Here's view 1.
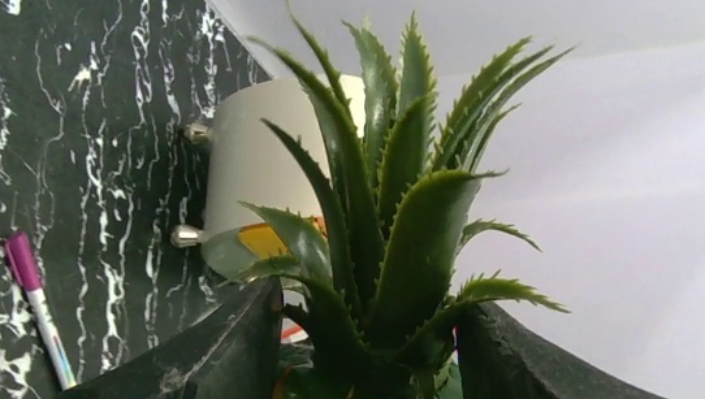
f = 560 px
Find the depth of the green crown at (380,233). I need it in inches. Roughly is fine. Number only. 5
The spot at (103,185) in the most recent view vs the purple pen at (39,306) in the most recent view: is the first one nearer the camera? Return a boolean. false
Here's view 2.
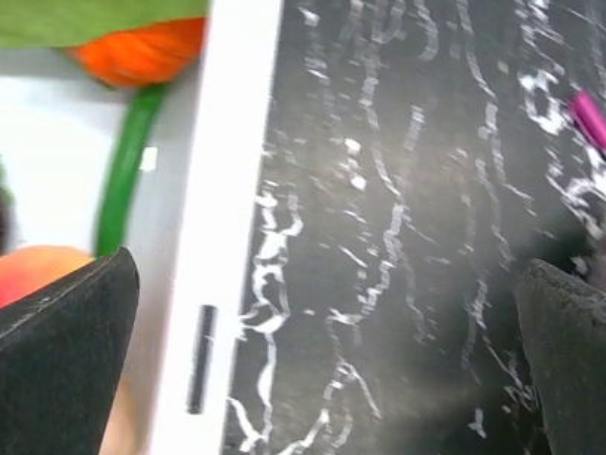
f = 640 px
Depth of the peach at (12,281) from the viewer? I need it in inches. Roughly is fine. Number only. 11
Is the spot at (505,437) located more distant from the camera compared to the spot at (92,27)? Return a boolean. true
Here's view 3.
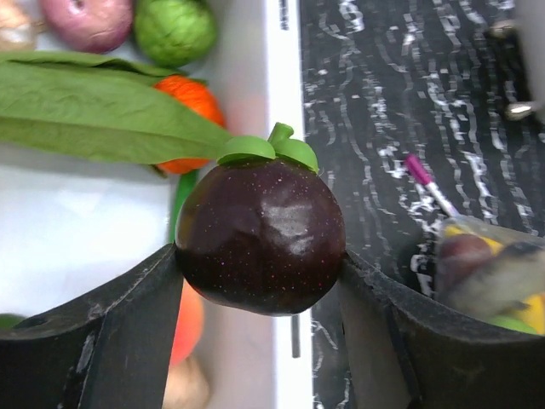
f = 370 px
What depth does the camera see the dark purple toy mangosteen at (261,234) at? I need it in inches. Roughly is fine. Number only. 4
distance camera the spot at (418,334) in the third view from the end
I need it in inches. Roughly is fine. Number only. 5
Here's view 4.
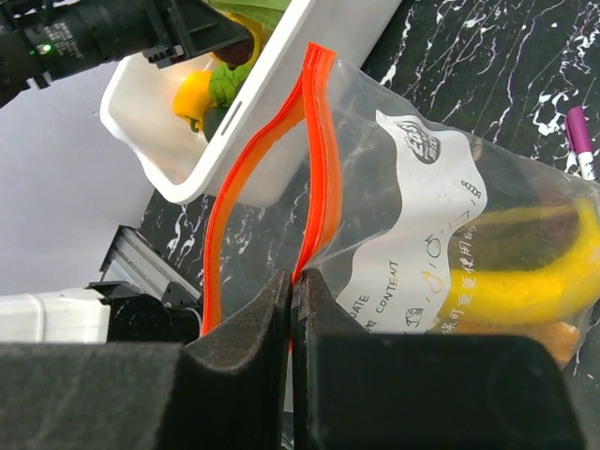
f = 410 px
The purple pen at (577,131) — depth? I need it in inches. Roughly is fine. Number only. 13
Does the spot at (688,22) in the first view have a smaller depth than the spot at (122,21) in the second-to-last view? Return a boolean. false
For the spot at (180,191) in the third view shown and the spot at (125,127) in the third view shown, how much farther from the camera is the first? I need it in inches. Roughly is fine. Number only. 2
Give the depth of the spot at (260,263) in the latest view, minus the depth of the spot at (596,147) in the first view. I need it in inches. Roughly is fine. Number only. -13
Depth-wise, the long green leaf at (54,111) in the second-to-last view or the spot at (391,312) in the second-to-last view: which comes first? spot at (391,312) in the second-to-last view
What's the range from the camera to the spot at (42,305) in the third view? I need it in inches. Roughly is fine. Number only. 11
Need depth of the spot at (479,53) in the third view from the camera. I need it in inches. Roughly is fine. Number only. 21
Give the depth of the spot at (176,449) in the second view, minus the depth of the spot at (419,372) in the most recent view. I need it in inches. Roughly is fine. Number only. 8
